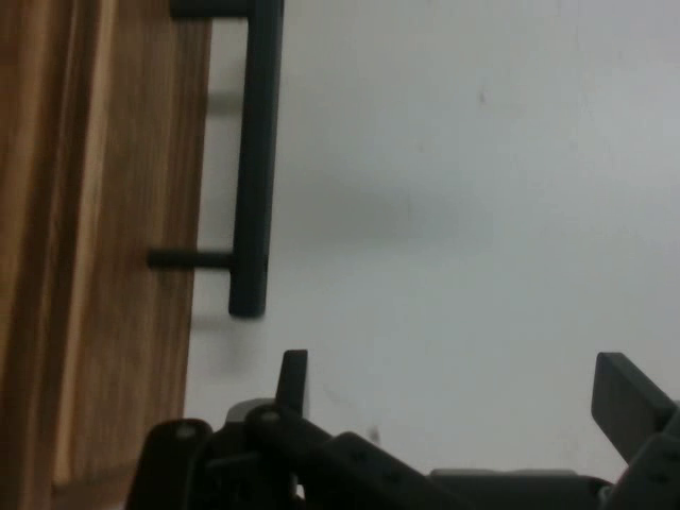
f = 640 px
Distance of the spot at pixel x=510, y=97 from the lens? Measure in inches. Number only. 14.3
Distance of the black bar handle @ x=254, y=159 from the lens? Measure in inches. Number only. 11.7
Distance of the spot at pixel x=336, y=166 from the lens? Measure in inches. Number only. 14.7
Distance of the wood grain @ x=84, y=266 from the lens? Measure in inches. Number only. 9.6
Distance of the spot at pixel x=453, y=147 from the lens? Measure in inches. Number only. 14.3
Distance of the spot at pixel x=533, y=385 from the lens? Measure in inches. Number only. 13.3
